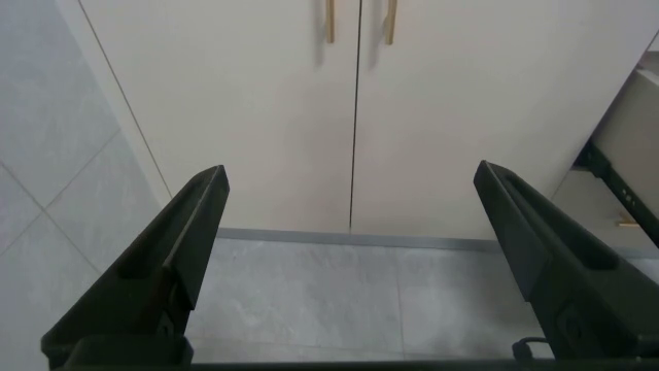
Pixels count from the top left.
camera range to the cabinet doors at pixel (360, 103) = 547mm
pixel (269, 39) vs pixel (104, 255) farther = pixel (104, 255)
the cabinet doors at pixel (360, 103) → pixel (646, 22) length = 393mm
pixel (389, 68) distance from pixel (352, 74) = 56mm
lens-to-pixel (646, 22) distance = 441mm
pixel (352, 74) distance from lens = 512mm
